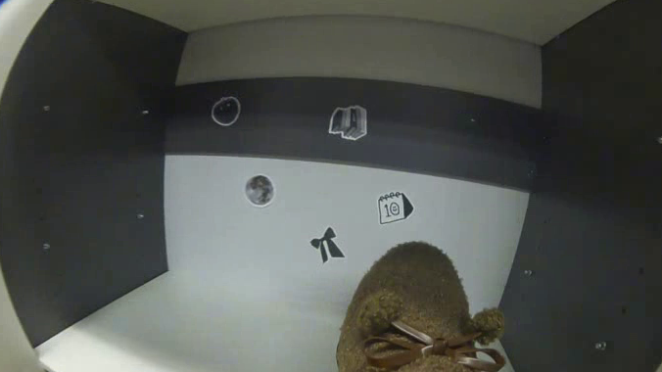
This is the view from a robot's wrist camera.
Operator: Of pixel (429, 39) and pixel (550, 135), which sits deeper in the scene?
A) pixel (429, 39)
B) pixel (550, 135)
Robot: A)
Operator: Of pixel (222, 227) and pixel (516, 250), which sits deeper in the scene?
A) pixel (516, 250)
B) pixel (222, 227)
Robot: B)
Operator: I'd like the distance from the camera to pixel (271, 125).
A) 0.39 metres
B) 0.59 metres
Robot: A)
Operator: What's the camera depth reading for pixel (151, 113)?
A) 0.38 metres
B) 0.25 metres
C) 0.85 metres
D) 0.57 metres
Robot: A)
Operator: Pixel (261, 92) closer than 0.91 metres to the lens?
A) No
B) Yes
Robot: B)
Operator: Between pixel (271, 125) and pixel (550, 135), what's the distance?
A) 0.13 metres
B) 0.21 metres
C) 0.33 metres
Robot: C)
